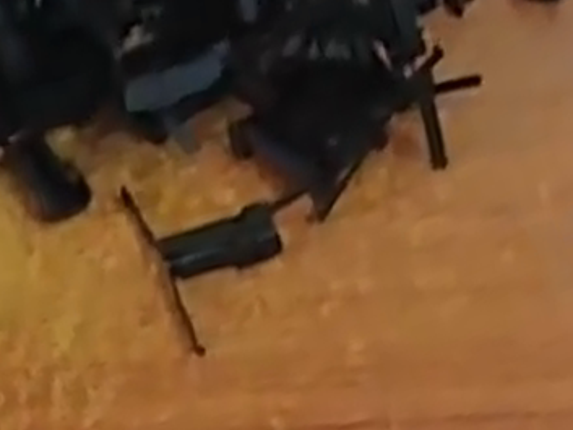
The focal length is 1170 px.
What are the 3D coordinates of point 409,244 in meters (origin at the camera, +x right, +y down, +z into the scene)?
(0.049, 0.012, 0.478)

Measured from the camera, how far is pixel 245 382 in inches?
16.82

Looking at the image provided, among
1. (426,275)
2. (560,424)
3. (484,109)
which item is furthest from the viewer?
(484,109)

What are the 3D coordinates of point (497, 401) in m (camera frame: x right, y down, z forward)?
(0.076, 0.068, 0.427)

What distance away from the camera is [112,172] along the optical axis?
488 millimetres

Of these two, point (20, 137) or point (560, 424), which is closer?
point (560, 424)

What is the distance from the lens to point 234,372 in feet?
1.411

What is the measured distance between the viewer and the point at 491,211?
492 mm

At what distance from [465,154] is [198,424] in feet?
0.580

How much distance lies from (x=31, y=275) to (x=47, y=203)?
33 mm

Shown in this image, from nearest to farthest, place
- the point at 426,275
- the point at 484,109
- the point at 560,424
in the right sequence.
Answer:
the point at 560,424, the point at 426,275, the point at 484,109

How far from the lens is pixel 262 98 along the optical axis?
1.678 feet

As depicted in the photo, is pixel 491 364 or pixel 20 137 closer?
pixel 491 364

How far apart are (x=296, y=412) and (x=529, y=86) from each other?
0.681 ft

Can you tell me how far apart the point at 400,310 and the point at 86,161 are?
0.148m

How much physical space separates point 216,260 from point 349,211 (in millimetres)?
65

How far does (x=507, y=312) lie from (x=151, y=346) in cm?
13.7

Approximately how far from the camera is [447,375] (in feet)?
1.422

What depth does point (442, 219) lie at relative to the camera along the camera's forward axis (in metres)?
0.487

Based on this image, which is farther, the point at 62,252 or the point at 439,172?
the point at 439,172

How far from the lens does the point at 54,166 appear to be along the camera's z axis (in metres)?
0.471

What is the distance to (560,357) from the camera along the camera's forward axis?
443 millimetres

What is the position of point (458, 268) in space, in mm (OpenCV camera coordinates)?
(68, 21, 470)
